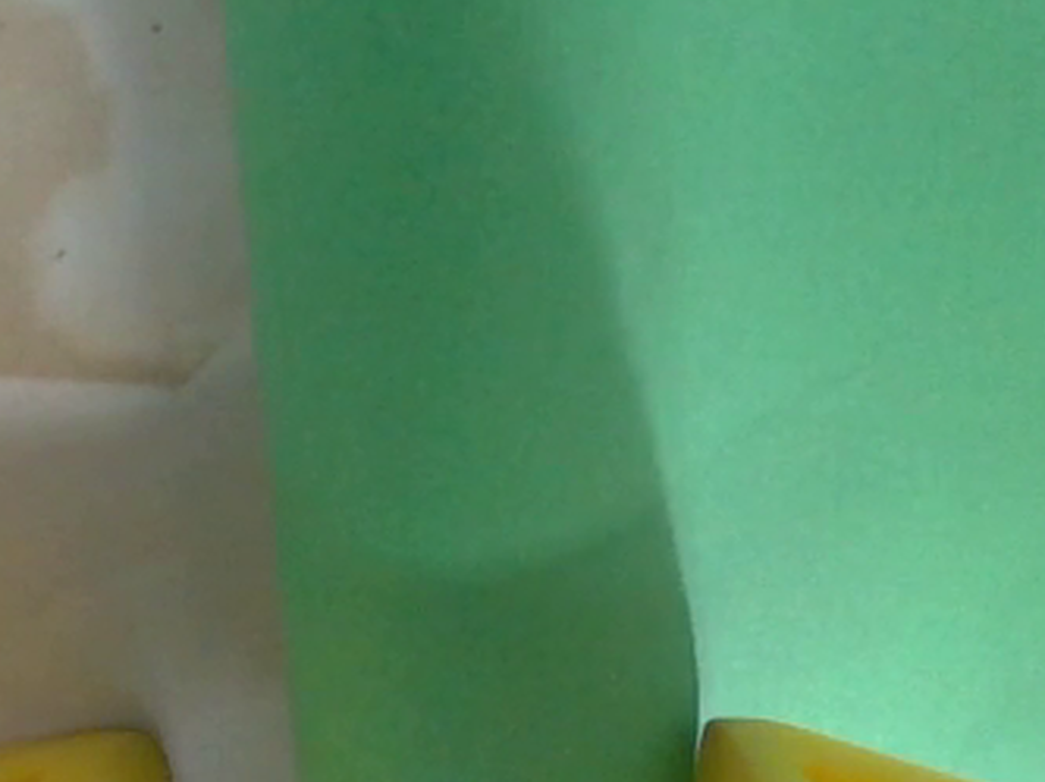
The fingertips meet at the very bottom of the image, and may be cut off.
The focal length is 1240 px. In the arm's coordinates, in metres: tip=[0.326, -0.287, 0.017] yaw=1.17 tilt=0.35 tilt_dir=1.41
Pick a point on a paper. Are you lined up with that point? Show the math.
Paper: pixel (836, 32)
Where the gripper would land: (406, 755)
Error right in the image: about 0.031 m
Error up in the image: about 0.053 m
Image right, in the arm's axes = (cos(yaw), sin(yaw)) = (cos(1.17), sin(1.17)) = (0.390, 0.921)
Image up, in the arm's axes = (-sin(yaw), cos(yaw)) = (-0.921, 0.390)
Move = error right * image right + error up * image up = 0.031 * (0.390, 0.921) + 0.053 * (-0.921, 0.390) = (-0.037, 0.049) m
Goal = tip + move = (0.326, -0.287) + (-0.037, 0.049) = (0.289, -0.238) m
Length of the move = sqrt((-0.037)^2 + 0.049^2) = 0.061 m
Lined up (within 0.02 m)? 0.061 >= 0.02, so no
